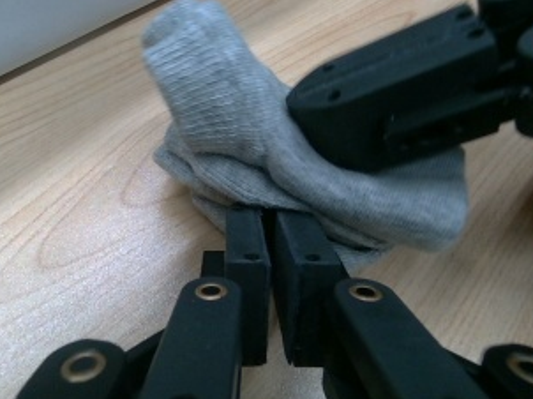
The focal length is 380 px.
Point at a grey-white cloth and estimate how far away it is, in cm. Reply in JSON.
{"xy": [237, 152], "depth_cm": 8.2}
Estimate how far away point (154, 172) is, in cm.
12.6
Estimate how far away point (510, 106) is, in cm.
6.8
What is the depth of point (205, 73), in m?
0.080
